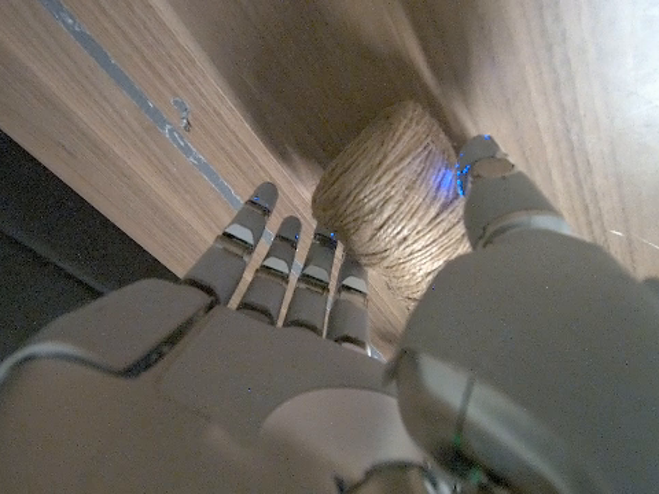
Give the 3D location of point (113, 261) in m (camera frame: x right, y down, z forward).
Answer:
(-0.297, 0.019, 0.411)

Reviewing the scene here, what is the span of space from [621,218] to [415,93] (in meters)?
0.120

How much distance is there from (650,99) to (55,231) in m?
0.530

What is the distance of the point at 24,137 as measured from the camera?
344mm

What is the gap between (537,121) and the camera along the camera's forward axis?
0.142 meters

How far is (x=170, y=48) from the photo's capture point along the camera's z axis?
18.9 centimetres

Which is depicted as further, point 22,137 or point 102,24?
point 22,137

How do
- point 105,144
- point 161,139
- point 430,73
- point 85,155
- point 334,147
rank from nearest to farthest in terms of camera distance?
point 430,73, point 334,147, point 161,139, point 105,144, point 85,155

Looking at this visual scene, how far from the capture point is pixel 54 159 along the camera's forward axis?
355 millimetres

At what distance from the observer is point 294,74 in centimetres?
17.0

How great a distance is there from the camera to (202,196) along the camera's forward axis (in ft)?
0.951

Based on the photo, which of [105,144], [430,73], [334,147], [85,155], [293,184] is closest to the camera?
[430,73]

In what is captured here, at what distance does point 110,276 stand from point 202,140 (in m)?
0.285

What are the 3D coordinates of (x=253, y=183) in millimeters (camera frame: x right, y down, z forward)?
(-62, -47, 247)

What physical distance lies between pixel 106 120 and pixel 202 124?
0.110 meters

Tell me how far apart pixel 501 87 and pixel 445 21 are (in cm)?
3.6

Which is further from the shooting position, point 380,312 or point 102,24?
point 380,312

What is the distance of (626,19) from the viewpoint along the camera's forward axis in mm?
111

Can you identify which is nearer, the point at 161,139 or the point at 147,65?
the point at 147,65

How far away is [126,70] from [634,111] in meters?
0.286

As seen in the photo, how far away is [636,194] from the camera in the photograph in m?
0.148

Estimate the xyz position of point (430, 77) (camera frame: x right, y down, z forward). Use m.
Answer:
(0.047, -0.073, 0.146)

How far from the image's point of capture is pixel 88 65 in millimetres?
225
